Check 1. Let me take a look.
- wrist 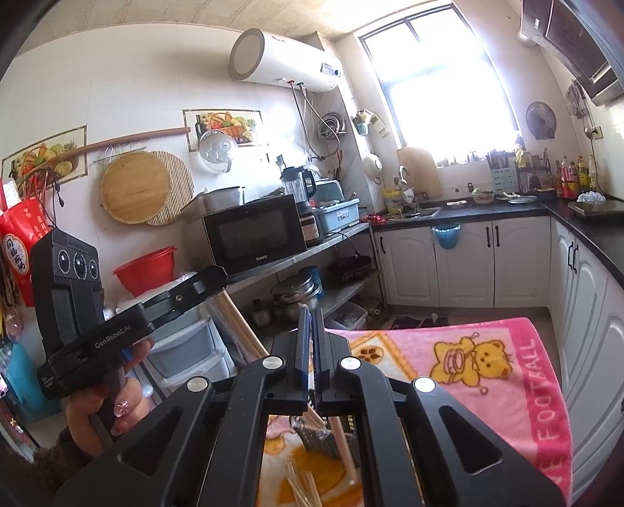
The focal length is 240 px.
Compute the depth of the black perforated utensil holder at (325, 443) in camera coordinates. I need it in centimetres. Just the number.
31.4
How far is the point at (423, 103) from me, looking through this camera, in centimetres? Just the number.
162.5
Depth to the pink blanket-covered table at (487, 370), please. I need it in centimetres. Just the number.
38.3
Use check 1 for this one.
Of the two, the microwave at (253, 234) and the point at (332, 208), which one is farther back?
point at (332, 208)
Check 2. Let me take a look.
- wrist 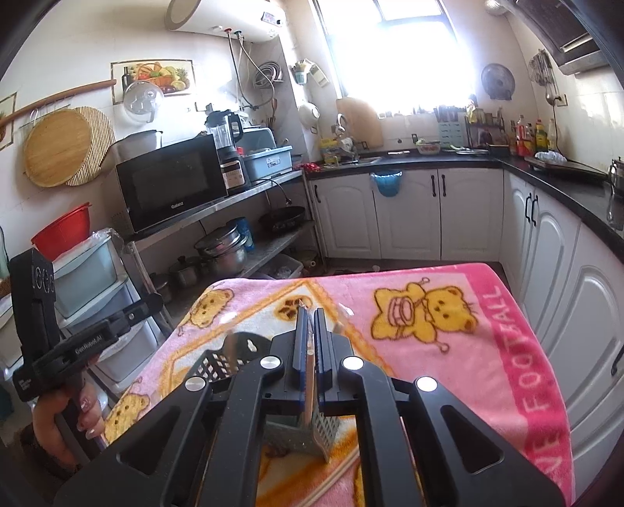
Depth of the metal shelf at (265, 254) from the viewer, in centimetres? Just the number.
125.9
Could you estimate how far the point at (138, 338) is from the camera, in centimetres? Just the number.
67.2
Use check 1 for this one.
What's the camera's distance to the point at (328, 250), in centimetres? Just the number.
187.6
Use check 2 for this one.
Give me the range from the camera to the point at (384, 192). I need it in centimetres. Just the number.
130.7
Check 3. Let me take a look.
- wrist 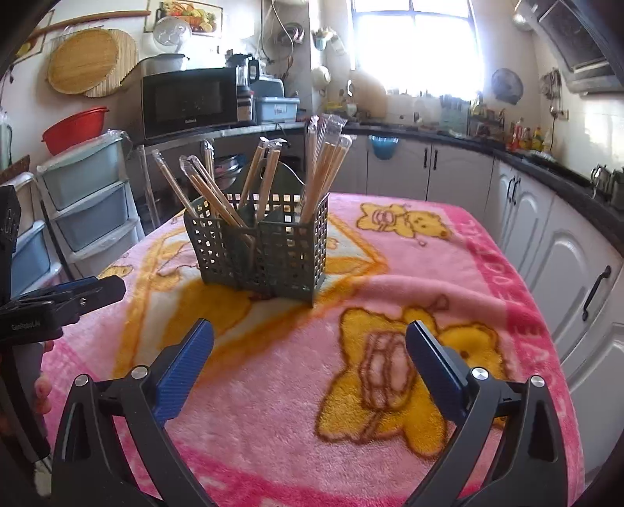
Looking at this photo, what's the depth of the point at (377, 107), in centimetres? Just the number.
166.5
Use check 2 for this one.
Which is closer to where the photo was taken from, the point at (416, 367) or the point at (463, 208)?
point at (416, 367)
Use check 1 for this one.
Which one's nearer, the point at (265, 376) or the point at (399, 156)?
point at (265, 376)
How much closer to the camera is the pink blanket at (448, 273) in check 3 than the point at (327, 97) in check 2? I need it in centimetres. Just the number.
136.9
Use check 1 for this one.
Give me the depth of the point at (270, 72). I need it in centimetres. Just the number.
121.2
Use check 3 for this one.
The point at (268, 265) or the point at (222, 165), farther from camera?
point at (222, 165)
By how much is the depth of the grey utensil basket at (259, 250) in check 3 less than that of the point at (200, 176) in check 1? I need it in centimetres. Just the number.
90.5
